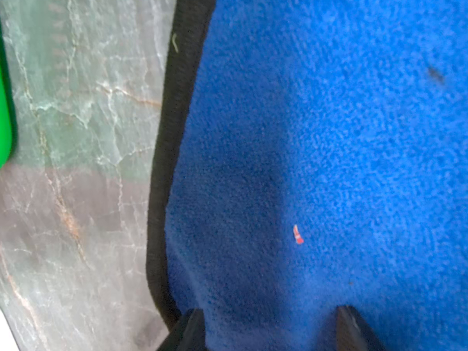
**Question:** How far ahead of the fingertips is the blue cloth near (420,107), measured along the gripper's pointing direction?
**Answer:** Roughly 0.9 cm ahead of the tips.

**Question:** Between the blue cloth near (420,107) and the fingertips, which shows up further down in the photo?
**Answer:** In the photo, the fingertips appear further down.

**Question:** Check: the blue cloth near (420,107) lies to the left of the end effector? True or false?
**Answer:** false

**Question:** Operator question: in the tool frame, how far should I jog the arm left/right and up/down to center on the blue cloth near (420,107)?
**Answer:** It's 4.1 cm to the right and 7.0 cm up in the gripper's frame.

